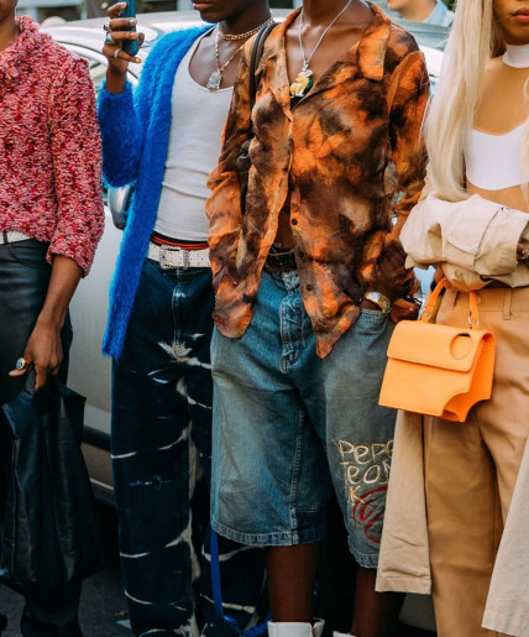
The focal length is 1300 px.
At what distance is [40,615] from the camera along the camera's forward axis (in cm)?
349

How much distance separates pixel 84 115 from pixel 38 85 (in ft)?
0.46

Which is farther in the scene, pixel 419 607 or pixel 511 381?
pixel 419 607

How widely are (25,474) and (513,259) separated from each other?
1.44 m

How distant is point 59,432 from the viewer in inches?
134

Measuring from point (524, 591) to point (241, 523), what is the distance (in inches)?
33.5

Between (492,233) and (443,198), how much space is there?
23 centimetres

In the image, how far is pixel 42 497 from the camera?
337 cm

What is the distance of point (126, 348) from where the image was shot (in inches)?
141

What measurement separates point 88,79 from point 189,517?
1.25 meters

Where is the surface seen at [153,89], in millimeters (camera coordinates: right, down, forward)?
(-303, -626, 3542)

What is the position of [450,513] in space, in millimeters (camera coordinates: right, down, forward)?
(403, 423, 2815)

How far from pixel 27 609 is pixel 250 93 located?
150 centimetres

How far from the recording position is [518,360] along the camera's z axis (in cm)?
268

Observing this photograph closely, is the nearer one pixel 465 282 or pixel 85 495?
pixel 465 282

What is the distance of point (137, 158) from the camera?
354cm

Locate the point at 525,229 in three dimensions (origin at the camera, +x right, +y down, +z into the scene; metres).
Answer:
(0.53, -0.18, 2.62)

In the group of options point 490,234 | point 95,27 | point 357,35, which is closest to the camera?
point 490,234

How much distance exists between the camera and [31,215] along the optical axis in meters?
3.37

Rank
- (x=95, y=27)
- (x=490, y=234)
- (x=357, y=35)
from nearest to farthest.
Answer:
(x=490, y=234) < (x=357, y=35) < (x=95, y=27)

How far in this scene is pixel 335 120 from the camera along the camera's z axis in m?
3.02

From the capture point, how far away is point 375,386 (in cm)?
304

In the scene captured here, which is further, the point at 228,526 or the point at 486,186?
the point at 228,526
